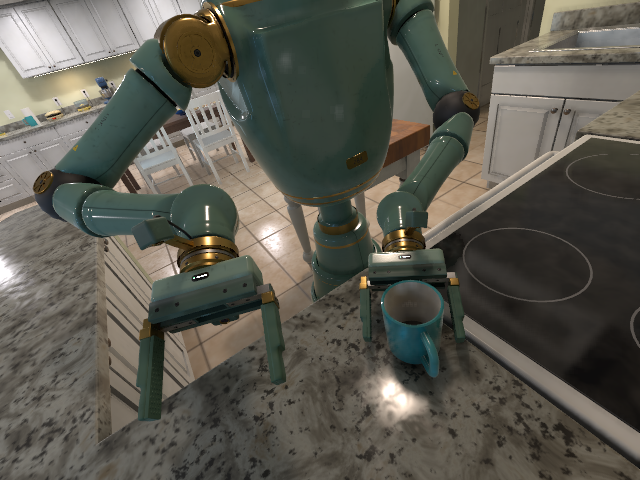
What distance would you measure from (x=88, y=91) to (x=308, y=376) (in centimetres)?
619.7

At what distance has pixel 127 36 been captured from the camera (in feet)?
14.682

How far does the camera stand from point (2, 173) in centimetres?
416.9

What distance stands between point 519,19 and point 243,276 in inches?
182.92

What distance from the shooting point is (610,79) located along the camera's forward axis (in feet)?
4.550

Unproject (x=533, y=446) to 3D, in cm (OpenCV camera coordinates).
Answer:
(23.2, 22.5, 32.5)

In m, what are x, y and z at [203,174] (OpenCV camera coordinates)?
(-1.524, -0.857, 3.905)

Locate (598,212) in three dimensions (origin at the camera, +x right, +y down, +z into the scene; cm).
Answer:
(54.0, -5.3, 57.8)

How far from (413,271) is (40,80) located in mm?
6307

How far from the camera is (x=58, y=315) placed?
68.7cm

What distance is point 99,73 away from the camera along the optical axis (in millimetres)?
4720

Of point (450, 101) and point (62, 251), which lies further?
point (62, 251)

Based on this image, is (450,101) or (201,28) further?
(450,101)

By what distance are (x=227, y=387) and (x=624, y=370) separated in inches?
20.61

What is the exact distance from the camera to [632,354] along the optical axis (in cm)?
37.4

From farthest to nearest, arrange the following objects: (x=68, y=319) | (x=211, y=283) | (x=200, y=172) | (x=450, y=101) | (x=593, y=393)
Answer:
1. (x=200, y=172)
2. (x=68, y=319)
3. (x=450, y=101)
4. (x=593, y=393)
5. (x=211, y=283)

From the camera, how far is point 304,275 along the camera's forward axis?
1.972 meters

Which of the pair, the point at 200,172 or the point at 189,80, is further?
the point at 200,172

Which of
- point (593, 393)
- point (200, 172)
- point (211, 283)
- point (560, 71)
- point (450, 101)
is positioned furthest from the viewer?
point (200, 172)

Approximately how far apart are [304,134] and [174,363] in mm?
1106

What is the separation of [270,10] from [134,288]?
119.7cm

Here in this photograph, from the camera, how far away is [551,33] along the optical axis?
1.898m

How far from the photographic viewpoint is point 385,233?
19.66 inches
